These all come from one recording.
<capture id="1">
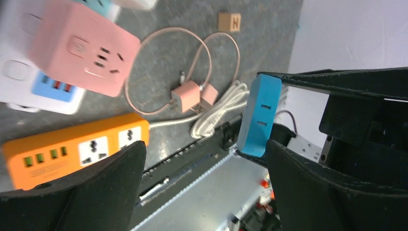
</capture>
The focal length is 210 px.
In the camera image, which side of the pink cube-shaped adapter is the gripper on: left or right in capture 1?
right

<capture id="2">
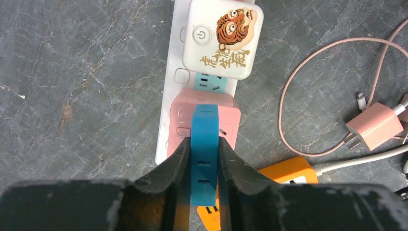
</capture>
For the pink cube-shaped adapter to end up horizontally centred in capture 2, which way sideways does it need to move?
left

